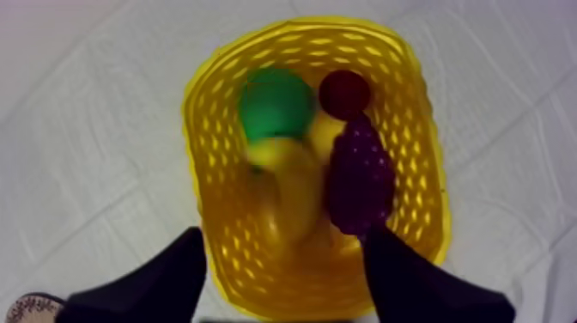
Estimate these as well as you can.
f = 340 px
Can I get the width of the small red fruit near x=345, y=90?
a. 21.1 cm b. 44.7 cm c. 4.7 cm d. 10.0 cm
c. 4.7 cm
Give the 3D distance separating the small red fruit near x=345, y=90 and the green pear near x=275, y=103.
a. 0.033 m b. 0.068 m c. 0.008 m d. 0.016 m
b. 0.068 m
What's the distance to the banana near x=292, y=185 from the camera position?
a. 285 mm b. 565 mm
a. 285 mm
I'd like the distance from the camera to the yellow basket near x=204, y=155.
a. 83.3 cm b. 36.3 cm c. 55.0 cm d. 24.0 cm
d. 24.0 cm
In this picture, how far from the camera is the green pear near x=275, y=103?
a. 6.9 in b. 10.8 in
b. 10.8 in
